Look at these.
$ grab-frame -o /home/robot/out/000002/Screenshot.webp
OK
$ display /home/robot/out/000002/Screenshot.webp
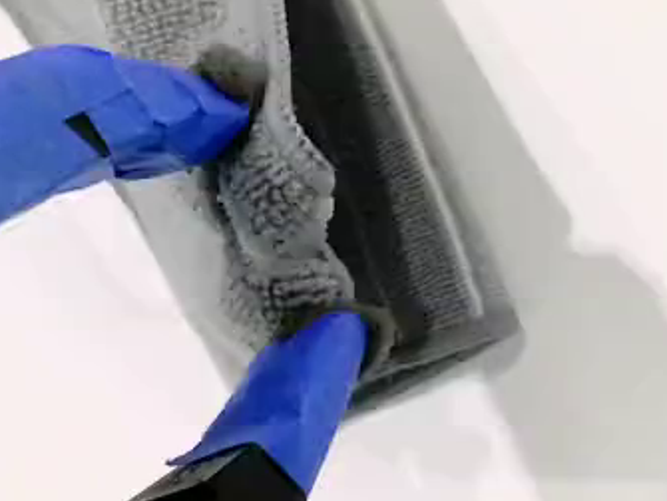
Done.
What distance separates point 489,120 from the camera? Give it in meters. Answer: around 0.191 metres
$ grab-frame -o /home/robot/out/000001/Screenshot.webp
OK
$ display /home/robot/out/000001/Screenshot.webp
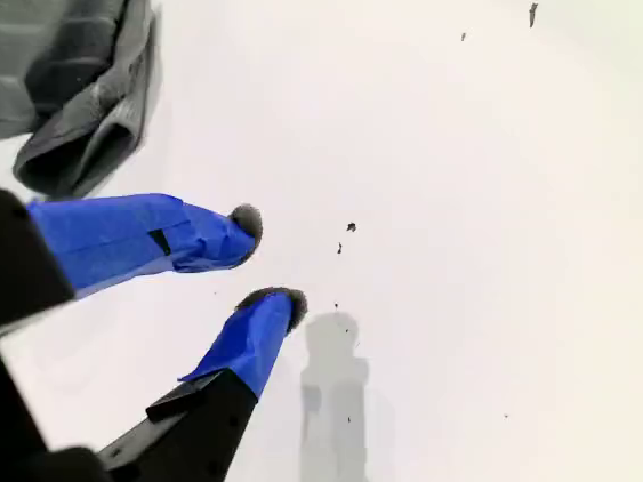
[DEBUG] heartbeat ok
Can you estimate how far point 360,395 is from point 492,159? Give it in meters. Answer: around 0.081 metres
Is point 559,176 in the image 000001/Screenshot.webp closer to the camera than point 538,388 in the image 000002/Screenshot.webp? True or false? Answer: true
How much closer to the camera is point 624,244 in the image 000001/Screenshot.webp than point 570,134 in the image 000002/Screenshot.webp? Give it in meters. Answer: 0.054 metres
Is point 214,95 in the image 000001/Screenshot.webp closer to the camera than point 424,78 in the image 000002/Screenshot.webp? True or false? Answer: false
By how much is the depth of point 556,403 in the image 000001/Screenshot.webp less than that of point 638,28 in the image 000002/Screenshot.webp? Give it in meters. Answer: 0.043 metres
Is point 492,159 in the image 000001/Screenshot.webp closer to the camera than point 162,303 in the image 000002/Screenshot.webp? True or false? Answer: true
